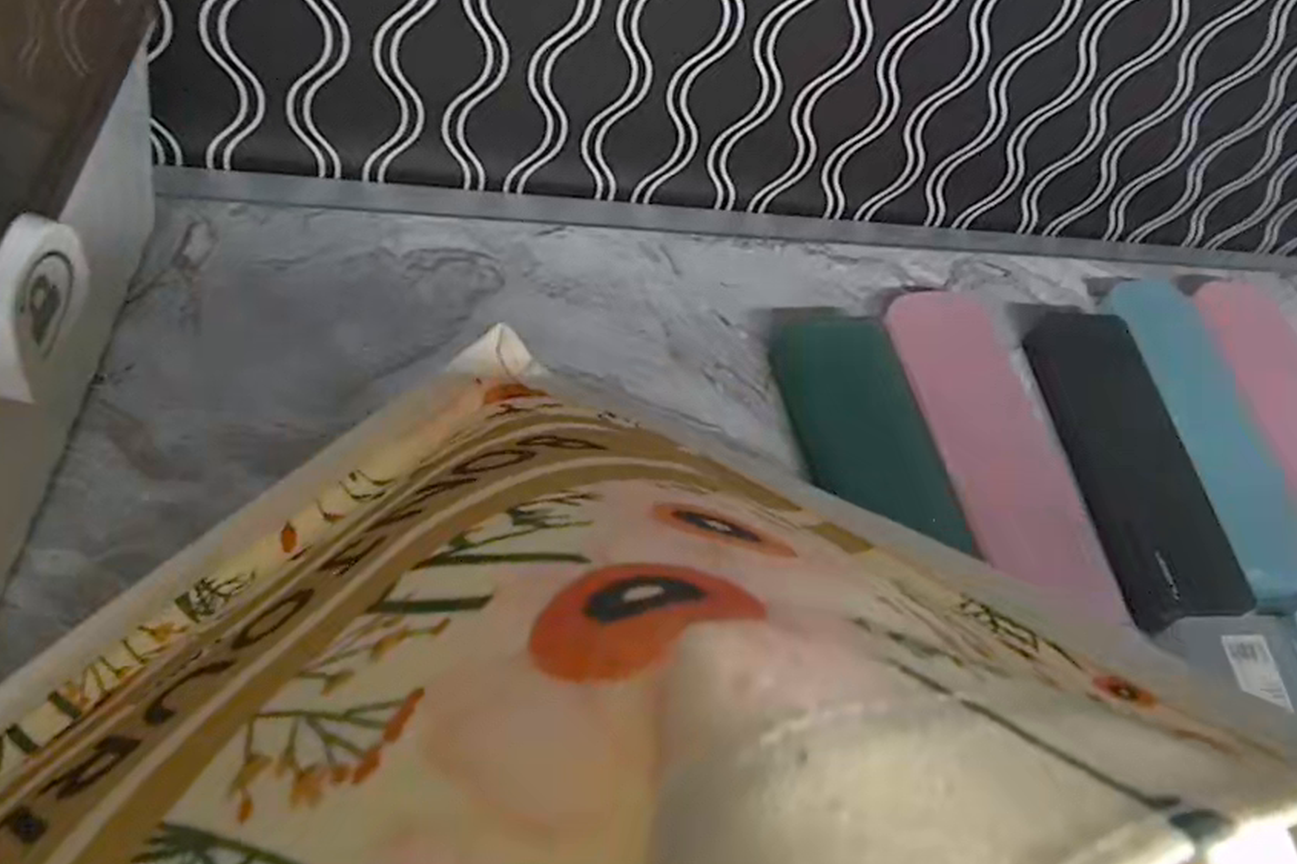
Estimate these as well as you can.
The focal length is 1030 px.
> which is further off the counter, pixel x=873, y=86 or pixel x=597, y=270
pixel x=873, y=86
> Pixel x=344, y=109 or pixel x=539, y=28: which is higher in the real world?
pixel x=539, y=28
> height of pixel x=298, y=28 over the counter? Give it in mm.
75
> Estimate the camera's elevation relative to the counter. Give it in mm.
427
